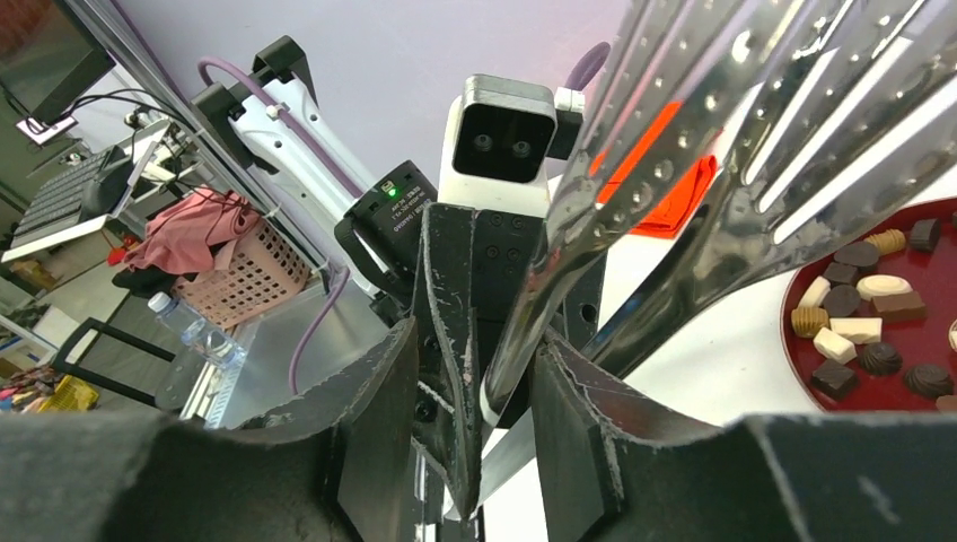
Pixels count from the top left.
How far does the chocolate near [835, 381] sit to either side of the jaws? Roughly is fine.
Just about 12in to the right.
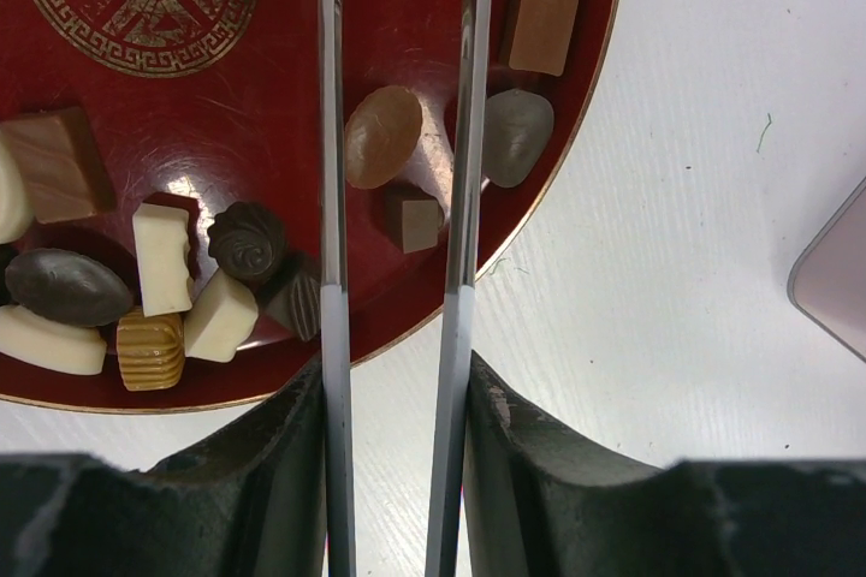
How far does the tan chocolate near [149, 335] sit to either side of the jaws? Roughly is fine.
Just about 3in to the left.
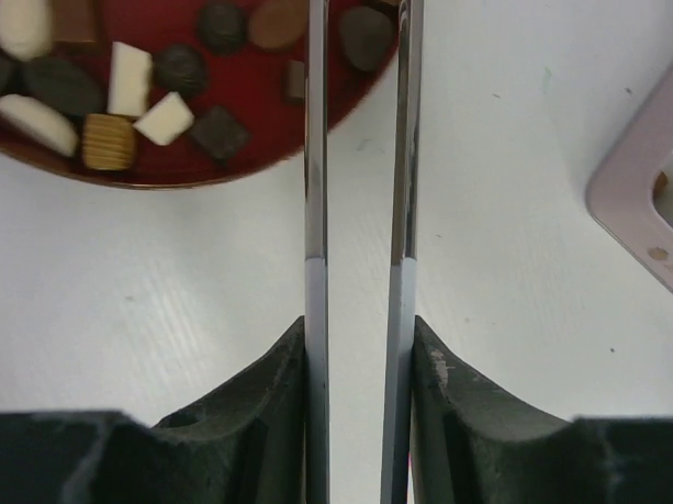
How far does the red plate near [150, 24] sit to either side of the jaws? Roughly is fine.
Just about 5in to the left.
